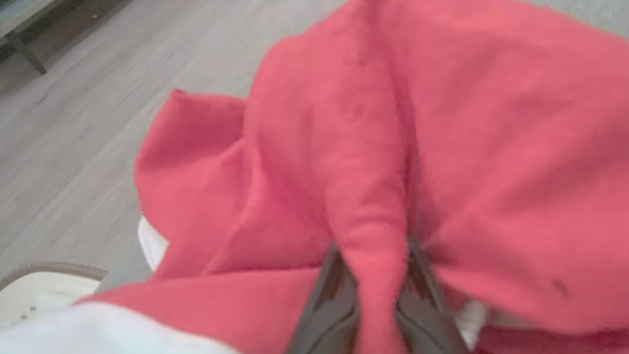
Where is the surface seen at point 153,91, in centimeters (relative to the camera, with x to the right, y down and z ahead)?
(-39.6, -21.0, 114.8)

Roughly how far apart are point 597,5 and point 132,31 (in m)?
1.528

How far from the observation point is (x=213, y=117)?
0.499 feet

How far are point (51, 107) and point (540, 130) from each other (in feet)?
4.699

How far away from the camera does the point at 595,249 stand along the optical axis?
3.03 inches

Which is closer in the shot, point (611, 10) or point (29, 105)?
point (611, 10)

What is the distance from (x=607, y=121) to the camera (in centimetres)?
8.2

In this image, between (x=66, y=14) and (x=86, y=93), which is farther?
(x=66, y=14)

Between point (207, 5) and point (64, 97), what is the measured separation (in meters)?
0.499

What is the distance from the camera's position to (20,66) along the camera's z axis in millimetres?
1598

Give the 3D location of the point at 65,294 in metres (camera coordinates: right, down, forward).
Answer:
(-0.305, 0.147, 0.555)

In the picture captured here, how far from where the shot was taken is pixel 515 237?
0.085m

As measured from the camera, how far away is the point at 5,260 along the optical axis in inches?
34.34

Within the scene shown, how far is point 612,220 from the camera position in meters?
0.078

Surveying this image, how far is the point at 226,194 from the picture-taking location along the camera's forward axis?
0.132m

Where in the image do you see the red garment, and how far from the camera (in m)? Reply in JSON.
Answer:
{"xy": [557, 166], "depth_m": 0.083}

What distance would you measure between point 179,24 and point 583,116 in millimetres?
1459
